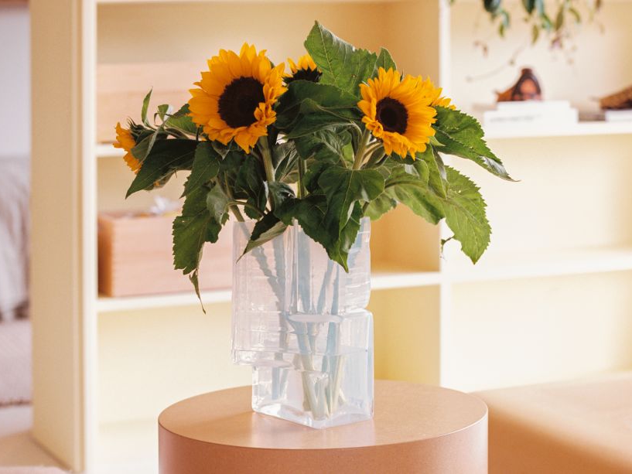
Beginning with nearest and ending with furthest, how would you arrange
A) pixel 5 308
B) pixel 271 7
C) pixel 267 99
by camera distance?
pixel 267 99 < pixel 271 7 < pixel 5 308

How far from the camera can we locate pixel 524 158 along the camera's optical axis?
4.35 m

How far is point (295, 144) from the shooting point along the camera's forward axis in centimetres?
168

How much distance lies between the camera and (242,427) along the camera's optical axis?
1803 mm

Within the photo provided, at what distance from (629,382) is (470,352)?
1495 millimetres

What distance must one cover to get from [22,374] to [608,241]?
1686 mm

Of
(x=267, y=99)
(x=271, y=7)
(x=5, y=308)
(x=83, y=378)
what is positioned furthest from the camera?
(x=5, y=308)

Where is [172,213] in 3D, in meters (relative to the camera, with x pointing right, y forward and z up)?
(-0.32, 3.62, 0.05)

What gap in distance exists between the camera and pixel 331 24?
4.04m

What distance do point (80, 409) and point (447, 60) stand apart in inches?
45.8

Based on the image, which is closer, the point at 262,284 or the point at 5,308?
the point at 262,284

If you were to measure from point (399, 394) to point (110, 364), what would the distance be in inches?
76.6

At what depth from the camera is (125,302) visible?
3.41 metres

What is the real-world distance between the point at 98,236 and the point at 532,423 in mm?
1325

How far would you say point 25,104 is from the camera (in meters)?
5.79

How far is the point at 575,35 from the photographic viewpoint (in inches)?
173

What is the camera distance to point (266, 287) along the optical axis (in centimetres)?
178

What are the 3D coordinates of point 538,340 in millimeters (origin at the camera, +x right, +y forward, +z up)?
(626, 4518, -291)

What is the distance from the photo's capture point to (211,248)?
11.6ft

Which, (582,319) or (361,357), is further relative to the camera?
(582,319)

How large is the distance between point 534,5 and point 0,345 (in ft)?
6.32

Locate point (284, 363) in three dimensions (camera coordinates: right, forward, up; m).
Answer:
(-0.03, 1.77, -0.14)

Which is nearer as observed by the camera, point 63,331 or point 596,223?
point 63,331
